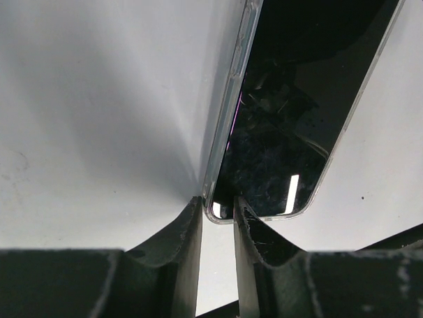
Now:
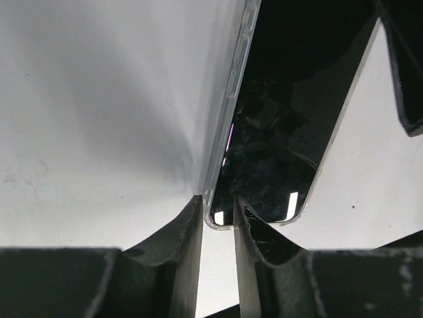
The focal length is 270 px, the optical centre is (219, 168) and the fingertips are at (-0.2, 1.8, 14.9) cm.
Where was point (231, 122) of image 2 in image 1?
[235, 106]
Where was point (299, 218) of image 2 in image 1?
[305, 210]
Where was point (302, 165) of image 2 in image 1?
[312, 155]
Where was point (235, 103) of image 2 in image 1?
[240, 84]
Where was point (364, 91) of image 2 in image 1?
[383, 73]
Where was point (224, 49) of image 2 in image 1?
[227, 25]
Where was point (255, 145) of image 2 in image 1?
[262, 131]
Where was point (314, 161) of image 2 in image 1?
[325, 148]
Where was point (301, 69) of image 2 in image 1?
[316, 46]
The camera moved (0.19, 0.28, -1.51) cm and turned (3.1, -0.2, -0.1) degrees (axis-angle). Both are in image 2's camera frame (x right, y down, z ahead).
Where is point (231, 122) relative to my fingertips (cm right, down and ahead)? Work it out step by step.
Same point in image 1: (235, 106)
Lens distortion: small
Without the rotation = (235, 106) rotated by (-3.1, 0.2, 0.1) degrees = (236, 121)
Shift in x = 236 - 231 = 5 px, too small to triangulate
Estimated depth ~ 14.8 cm
Right of the camera = (x - centre x) * depth / focal length = (231 - 219) * 14.8 / 270 = 0.7 cm
Down from the camera = (y - centre y) * depth / focal length = (122 - 168) * 14.8 / 270 = -2.5 cm
Offset = (right, down, depth) - fingertips = (0.7, -2.5, 14.8) - (-0.2, 1.8, 14.9) = (0.9, -4.3, -0.1) cm
Between the fingers? no
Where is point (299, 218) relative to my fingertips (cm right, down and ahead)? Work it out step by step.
Same point in image 1: (305, 210)
Lens distortion: small
Without the rotation = (305, 210) rotated by (-3.1, 0.2, 0.1) degrees = (307, 225)
Shift in x = 307 - 299 = 8 px, too small to triangulate
Estimated depth ~ 20.7 cm
Right of the camera = (x - centre x) * depth / focal length = (299 - 219) * 20.7 / 270 = 6.1 cm
Down from the camera = (y - centre y) * depth / focal length = (218 - 168) * 20.7 / 270 = 3.8 cm
Offset = (right, down, depth) - fingertips = (6.1, 3.8, 20.7) - (-0.2, 1.8, 14.9) = (6.3, 2.0, 5.8) cm
Between the fingers? no
